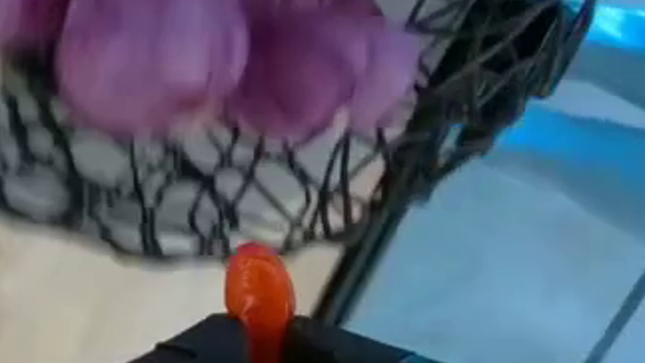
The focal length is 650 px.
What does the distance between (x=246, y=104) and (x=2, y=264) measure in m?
0.177

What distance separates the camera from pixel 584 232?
191.6cm

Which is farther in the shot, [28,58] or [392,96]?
[392,96]

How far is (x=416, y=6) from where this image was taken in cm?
35.9

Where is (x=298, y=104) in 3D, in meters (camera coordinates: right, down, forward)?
(-0.009, -0.026, 0.226)

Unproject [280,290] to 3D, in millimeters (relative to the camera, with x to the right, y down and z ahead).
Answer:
(-7, 17, 98)

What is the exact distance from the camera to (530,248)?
1837 millimetres

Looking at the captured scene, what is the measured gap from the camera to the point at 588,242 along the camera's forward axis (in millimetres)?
1945

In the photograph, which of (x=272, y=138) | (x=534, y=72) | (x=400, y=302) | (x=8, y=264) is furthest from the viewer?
(x=400, y=302)

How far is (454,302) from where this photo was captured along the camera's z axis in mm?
1777

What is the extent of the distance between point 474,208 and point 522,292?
36.9cm

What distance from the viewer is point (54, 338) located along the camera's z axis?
0.341 m

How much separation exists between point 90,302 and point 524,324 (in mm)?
1785

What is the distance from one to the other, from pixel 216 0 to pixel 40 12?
0.046m

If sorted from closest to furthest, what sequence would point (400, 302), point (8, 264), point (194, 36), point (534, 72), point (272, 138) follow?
point (194, 36)
point (272, 138)
point (8, 264)
point (534, 72)
point (400, 302)

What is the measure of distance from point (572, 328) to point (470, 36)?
1.896 meters

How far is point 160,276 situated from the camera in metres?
0.360

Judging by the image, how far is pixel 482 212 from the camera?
5.573 feet

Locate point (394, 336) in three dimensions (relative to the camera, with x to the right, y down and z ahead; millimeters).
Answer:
(180, 406, 1715)

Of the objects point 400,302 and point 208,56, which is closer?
point 208,56

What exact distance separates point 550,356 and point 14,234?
79.28 inches

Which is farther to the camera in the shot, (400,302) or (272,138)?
(400,302)

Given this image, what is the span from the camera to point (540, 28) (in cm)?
36.6
